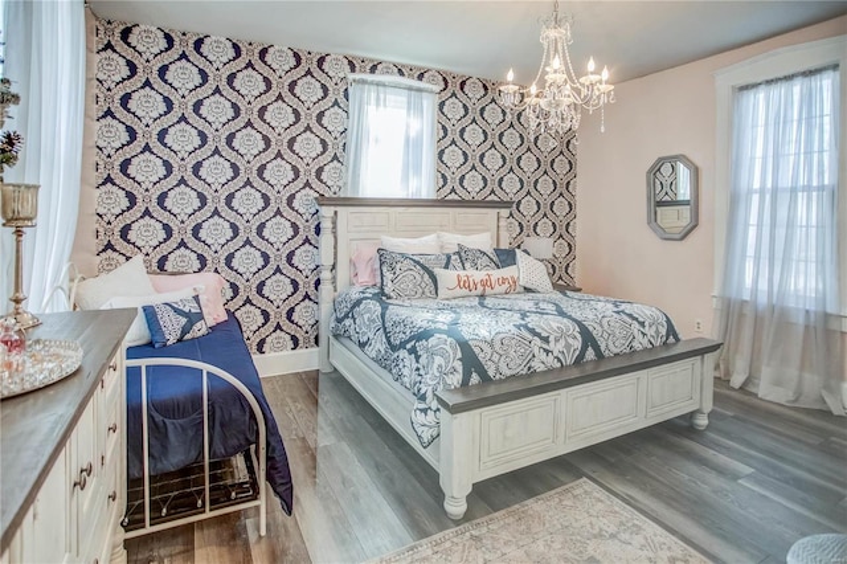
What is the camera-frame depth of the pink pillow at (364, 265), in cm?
395.5
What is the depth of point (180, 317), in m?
2.715
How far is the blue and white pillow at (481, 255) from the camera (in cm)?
383.4
